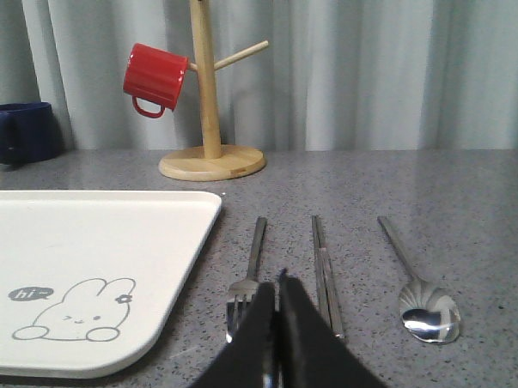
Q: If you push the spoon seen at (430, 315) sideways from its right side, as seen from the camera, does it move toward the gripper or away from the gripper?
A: Toward the gripper
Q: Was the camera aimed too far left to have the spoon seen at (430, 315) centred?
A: Yes
